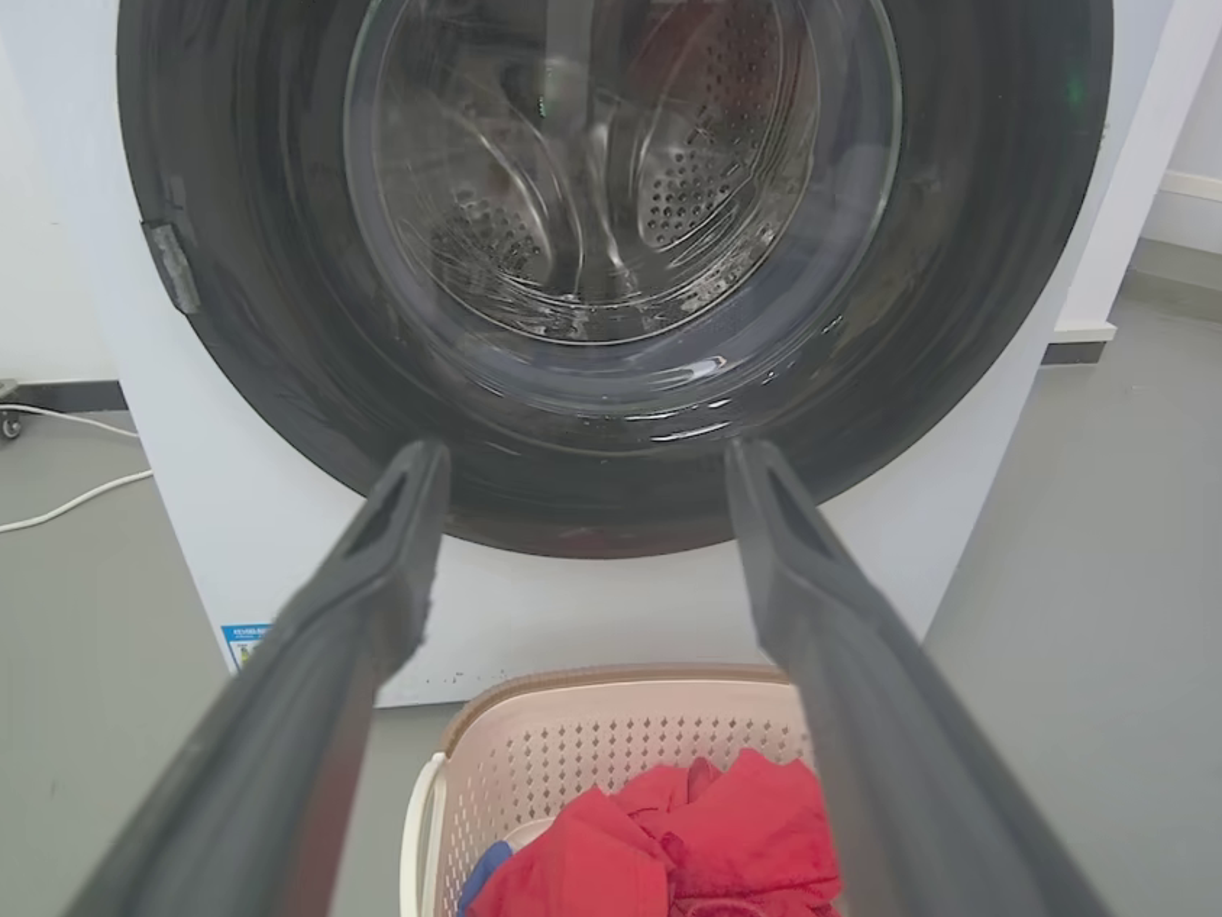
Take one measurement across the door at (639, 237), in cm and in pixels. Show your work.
Physical span ≈ 48.8 cm
Endpoints: (148, 237), (1067, 237)
Span in pixels = 1067 - 148 = 919 px
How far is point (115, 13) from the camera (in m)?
0.326
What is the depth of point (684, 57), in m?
0.407
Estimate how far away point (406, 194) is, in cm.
41.6
